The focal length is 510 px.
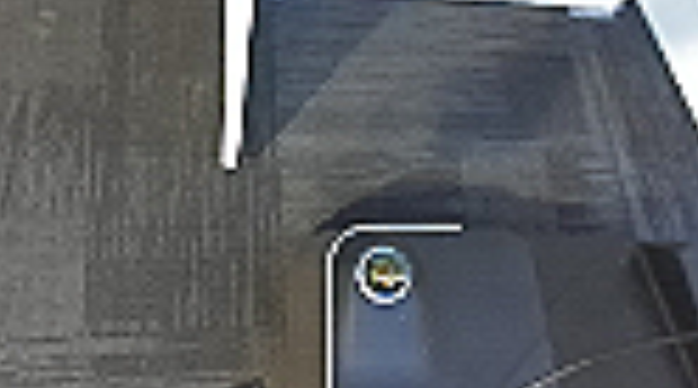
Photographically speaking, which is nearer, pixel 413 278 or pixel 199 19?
pixel 413 278

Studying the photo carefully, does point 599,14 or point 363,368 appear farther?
point 599,14

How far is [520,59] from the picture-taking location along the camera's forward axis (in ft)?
3.261

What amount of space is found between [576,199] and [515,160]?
13.3cm

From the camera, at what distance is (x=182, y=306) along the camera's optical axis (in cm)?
70.1

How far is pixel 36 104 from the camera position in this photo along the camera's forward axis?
2.384 feet

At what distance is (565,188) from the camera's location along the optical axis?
0.925 m

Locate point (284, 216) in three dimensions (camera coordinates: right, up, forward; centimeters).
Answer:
(-10.0, -3.5, 77.5)

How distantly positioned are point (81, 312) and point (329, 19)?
62.5cm

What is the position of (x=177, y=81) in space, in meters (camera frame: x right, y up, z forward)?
(-0.275, 0.180, 0.795)

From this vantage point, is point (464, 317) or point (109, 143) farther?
point (109, 143)

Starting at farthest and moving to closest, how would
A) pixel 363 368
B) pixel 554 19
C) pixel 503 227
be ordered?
pixel 554 19, pixel 503 227, pixel 363 368

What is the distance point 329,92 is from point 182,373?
49.7 centimetres

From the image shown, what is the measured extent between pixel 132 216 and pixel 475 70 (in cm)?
65.6

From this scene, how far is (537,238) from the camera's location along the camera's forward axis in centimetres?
62.4

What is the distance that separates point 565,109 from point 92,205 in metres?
0.846

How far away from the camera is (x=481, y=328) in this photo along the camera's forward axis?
0.507 metres

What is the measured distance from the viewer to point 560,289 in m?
0.594

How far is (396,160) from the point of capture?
0.854 m

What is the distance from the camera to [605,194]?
0.943 metres

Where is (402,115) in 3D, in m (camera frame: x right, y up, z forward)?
(0.092, 0.137, 0.885)

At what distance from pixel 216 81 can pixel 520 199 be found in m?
0.555

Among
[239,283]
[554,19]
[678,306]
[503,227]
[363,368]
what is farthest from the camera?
[554,19]
